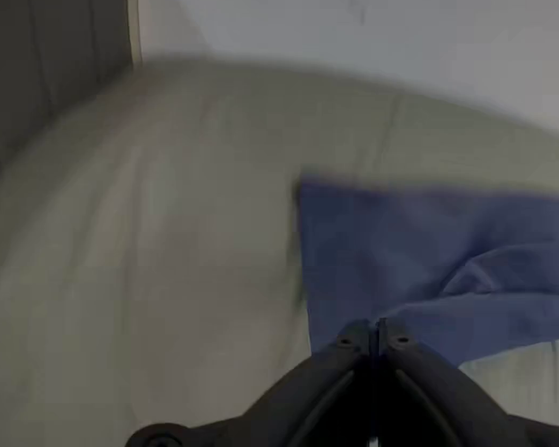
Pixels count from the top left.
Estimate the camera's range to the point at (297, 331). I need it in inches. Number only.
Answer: 9.9
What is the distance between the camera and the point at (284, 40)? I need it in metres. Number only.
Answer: 0.666
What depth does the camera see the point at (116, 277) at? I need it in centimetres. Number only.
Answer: 28.6
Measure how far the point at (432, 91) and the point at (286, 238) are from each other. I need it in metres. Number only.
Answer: 0.571
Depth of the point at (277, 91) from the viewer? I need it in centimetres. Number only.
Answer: 55.9
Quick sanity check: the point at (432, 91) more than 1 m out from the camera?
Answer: No
